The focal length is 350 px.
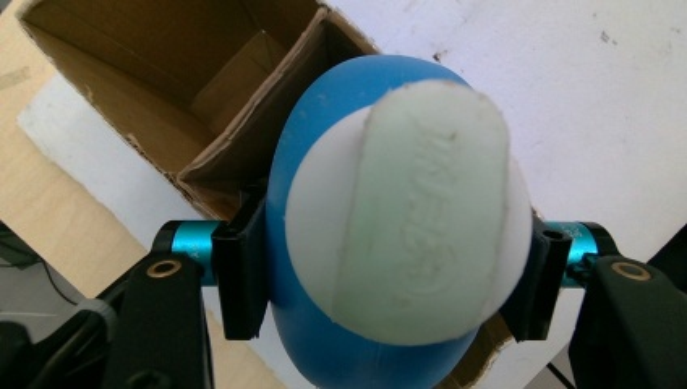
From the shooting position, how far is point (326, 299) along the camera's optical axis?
0.06 metres

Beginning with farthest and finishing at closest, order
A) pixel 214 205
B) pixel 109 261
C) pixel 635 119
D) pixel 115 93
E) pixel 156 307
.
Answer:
1. pixel 109 261
2. pixel 635 119
3. pixel 115 93
4. pixel 214 205
5. pixel 156 307

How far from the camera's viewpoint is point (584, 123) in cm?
30.5

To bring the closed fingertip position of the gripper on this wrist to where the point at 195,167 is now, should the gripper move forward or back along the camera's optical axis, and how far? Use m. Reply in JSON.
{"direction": "forward", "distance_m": 0.040}

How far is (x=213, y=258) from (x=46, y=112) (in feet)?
1.20

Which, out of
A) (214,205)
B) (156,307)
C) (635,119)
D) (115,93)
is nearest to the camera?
(156,307)

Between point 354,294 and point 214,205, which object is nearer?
point 354,294

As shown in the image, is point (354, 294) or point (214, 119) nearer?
point (354, 294)

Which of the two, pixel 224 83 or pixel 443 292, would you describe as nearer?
pixel 443 292

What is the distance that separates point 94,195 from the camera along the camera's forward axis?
0.33 meters

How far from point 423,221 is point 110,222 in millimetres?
379

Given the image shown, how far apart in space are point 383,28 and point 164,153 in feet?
0.73

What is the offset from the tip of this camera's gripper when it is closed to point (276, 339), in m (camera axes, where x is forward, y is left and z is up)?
(0.216, 0.073, -0.129)

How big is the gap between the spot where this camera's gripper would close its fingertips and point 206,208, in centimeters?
8.1

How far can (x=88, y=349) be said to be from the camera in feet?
0.20

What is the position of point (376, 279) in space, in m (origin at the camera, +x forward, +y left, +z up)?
(0.061, -0.006, -0.015)

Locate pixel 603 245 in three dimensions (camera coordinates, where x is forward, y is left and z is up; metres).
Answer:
(0.083, -0.062, -0.012)

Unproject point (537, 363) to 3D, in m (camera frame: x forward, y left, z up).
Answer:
(0.310, -0.172, -0.150)

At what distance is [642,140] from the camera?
30.4 cm

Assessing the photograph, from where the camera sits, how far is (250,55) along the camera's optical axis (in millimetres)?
316

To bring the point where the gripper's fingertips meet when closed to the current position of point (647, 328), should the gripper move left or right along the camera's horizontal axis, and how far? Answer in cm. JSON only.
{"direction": "right", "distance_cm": 3.9}

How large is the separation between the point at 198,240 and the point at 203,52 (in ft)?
0.82

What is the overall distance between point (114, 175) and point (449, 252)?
0.36 metres

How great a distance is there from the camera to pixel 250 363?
336mm

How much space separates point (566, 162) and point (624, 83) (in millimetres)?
85

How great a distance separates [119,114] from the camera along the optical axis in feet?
0.54

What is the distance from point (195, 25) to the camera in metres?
0.25
